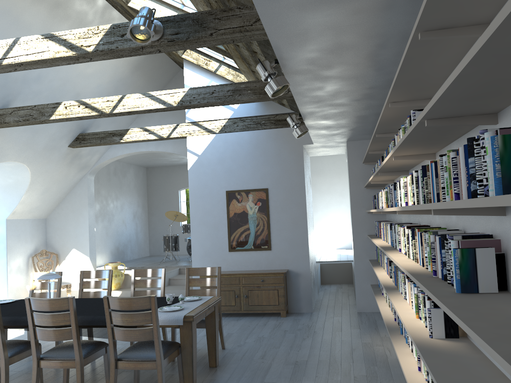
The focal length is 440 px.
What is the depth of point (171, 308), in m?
4.314
